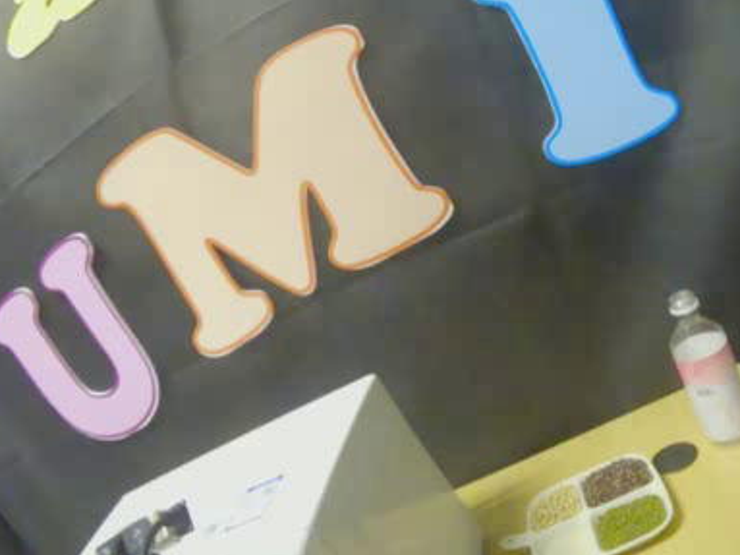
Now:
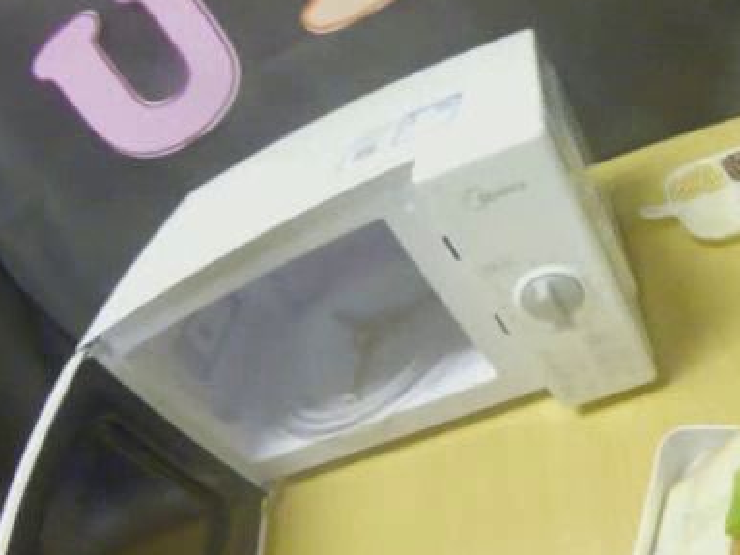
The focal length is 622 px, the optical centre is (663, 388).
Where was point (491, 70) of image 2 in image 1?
[309, 448]
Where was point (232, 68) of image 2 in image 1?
[150, 375]
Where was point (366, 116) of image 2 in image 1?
[231, 469]
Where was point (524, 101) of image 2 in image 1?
[304, 509]
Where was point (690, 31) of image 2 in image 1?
[546, 338]
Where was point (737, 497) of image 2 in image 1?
out of view
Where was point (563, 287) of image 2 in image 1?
out of view
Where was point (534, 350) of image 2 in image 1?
out of view
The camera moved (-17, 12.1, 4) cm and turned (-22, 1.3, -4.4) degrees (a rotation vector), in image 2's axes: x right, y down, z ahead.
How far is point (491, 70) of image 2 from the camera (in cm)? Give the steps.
Same point in image 1: (309, 448)
Lens distortion: too large to triangulate
Depth by eye: about 39.2 cm
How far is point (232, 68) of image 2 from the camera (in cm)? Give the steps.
Same point in image 1: (150, 375)
Lens distortion: too large to triangulate
Depth by eye: about 47.6 cm
